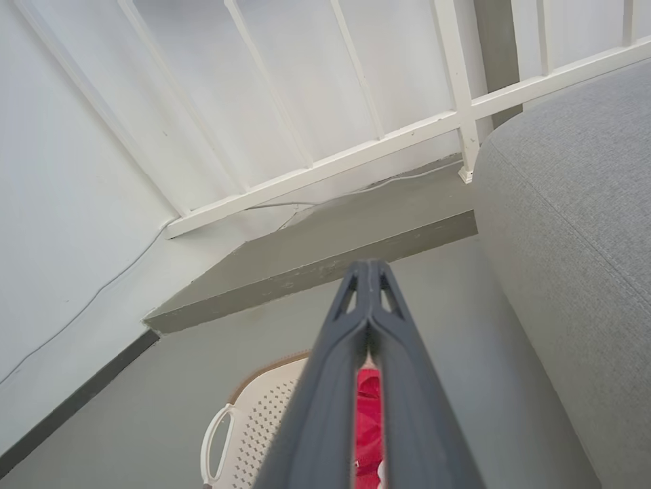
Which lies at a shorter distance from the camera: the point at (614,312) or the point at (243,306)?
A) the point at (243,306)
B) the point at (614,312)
B) the point at (614,312)
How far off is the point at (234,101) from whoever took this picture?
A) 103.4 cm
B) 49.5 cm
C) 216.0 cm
A) 103.4 cm
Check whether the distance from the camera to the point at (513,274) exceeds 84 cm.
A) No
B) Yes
A) No
